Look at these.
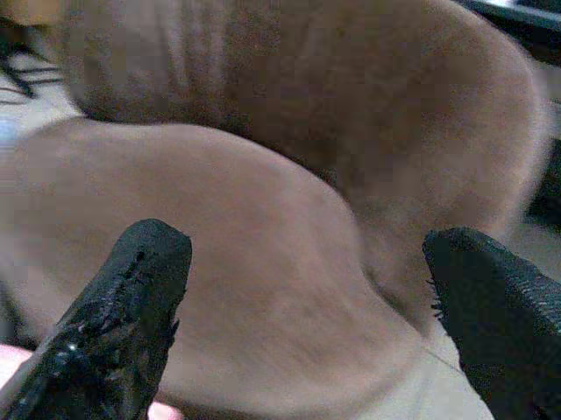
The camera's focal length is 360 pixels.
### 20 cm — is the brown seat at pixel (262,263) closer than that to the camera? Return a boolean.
False

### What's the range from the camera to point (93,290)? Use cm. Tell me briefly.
Point (93,290) has a depth from the camera of 6.5 cm.

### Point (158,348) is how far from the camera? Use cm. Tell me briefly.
Point (158,348) is at a depth of 7.4 cm.

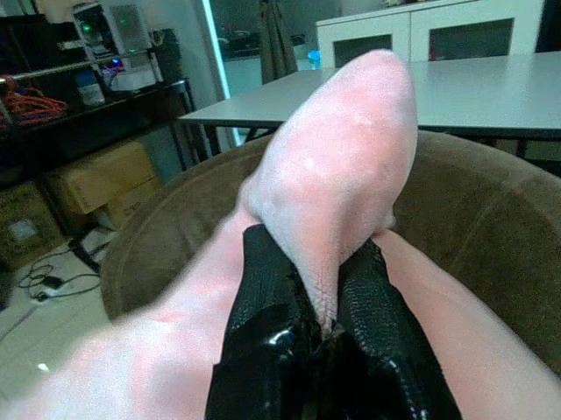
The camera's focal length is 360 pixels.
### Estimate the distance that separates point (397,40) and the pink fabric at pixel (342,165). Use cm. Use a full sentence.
Going straight from point (397,40) to the pink fabric at pixel (342,165) covers 133.3 cm.

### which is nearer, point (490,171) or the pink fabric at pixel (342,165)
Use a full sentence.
Between point (490,171) and the pink fabric at pixel (342,165), the one closer to the camera is the pink fabric at pixel (342,165).

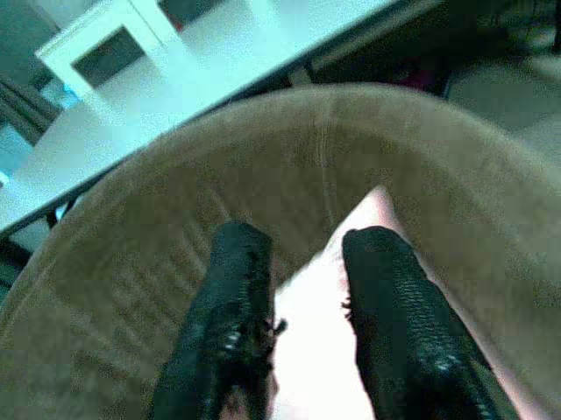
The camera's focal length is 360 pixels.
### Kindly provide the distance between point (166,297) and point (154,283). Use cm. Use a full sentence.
The actual distance between point (166,297) and point (154,283) is close to 2.6 cm.

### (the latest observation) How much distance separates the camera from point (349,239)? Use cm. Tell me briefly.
Point (349,239) lies at roughly 9.1 cm from the camera.

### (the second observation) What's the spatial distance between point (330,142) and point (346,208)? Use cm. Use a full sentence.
The real-world distance between point (330,142) and point (346,208) is approximately 1.7 cm.

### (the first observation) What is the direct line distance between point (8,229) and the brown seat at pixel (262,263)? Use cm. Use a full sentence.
Measured point to point, point (8,229) and the brown seat at pixel (262,263) are 33.4 cm apart.

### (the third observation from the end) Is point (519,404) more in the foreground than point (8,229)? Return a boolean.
True

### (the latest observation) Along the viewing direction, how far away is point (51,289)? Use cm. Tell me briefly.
The distance between the lens and point (51,289) is 50.0 cm.

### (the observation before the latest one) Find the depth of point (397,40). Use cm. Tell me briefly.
The camera sees point (397,40) at a depth of 121.7 cm.

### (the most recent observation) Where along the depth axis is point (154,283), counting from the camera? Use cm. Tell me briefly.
Measured from the camera, point (154,283) is 49.2 cm away.

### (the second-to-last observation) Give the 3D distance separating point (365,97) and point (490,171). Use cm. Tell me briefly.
Going straight from point (365,97) to point (490,171) covers 50.2 cm.

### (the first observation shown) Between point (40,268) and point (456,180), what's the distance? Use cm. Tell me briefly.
The distance separating point (40,268) and point (456,180) is roughly 50.9 cm.

